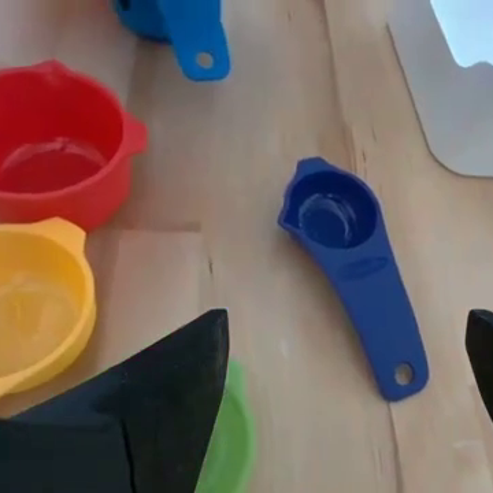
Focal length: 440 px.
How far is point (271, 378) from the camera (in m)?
0.21
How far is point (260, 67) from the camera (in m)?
0.32
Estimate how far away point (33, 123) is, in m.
0.23
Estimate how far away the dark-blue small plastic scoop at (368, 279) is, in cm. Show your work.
Real span ≈ 13.4 cm
Opposite edges: (298, 162), (428, 378)
Apparent span = √((428 - 298)² + (378 - 162)²) = 252 px
Depth = focal length × real span / apparent span = 440 × 13.4 / 252 = 23.4 cm
